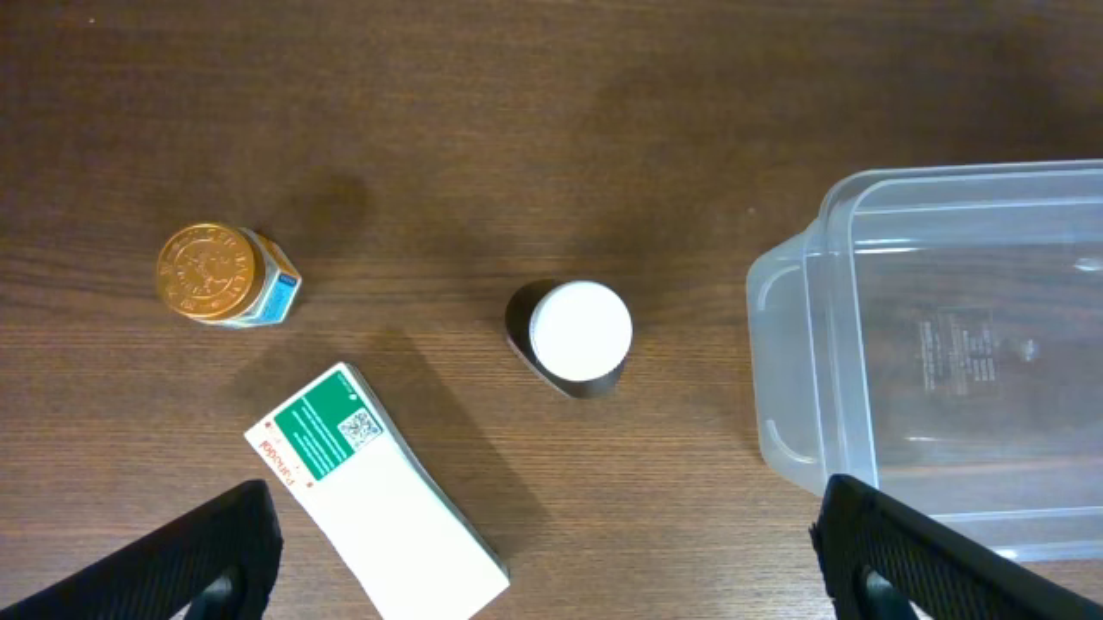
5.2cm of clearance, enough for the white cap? Yes
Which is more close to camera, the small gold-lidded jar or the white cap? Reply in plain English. The white cap is nearer.
